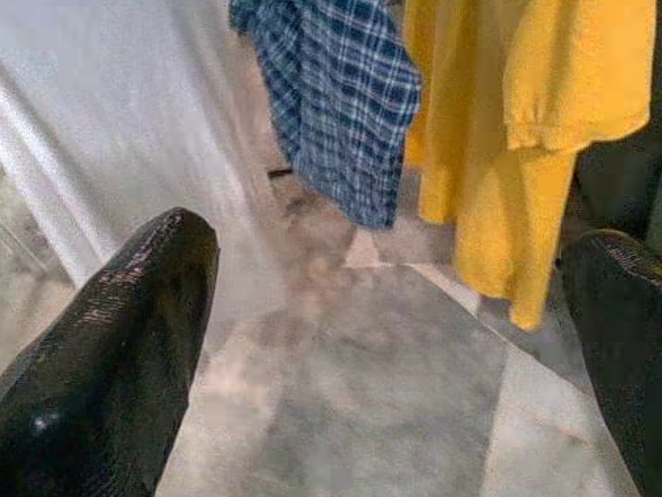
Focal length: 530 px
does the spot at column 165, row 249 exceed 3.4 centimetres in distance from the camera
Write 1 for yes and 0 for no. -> 1
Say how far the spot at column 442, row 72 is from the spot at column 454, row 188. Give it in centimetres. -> 18.5 centimetres.
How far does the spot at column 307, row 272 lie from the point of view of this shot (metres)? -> 0.937 metres.
